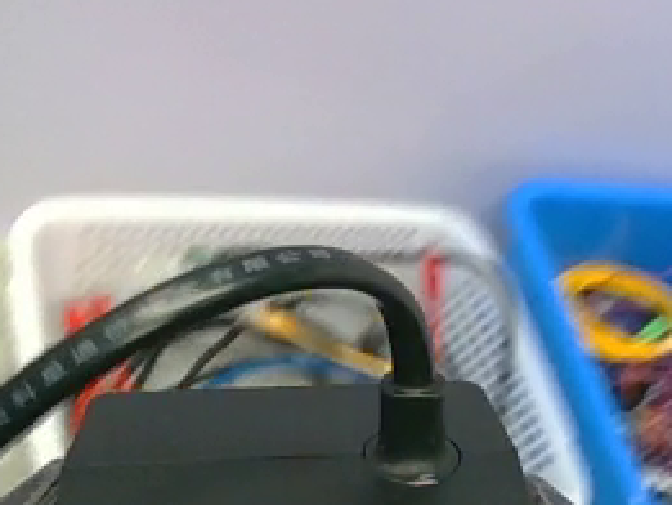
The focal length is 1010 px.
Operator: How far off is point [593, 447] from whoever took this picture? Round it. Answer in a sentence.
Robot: The depth at point [593, 447] is 68 cm.
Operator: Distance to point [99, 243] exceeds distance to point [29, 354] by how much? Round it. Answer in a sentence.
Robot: Point [99, 243] is more remote from the camera than point [29, 354] by 9 cm.
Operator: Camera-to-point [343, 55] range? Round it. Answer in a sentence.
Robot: Measured from the camera, point [343, 55] is 68 cm away.
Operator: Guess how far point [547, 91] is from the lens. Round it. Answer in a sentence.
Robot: Point [547, 91] lies at roughly 75 cm from the camera.
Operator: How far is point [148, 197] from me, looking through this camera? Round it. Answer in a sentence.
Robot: The z-distance from the camera to point [148, 197] is 75 cm.
